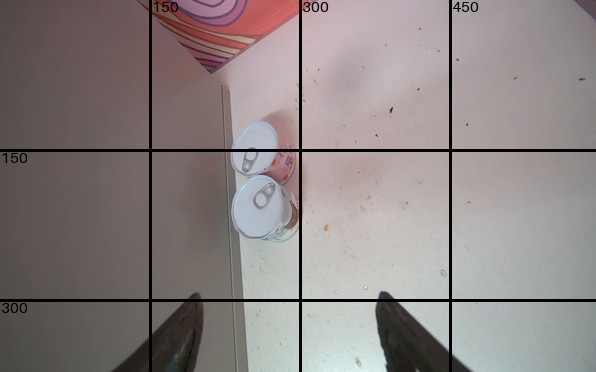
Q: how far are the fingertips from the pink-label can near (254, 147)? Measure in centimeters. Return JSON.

{"estimate_cm": 21.7}

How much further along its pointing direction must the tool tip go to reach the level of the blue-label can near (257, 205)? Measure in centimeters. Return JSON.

{"estimate_cm": 15.6}

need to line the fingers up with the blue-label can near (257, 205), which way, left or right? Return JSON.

{"estimate": "left"}

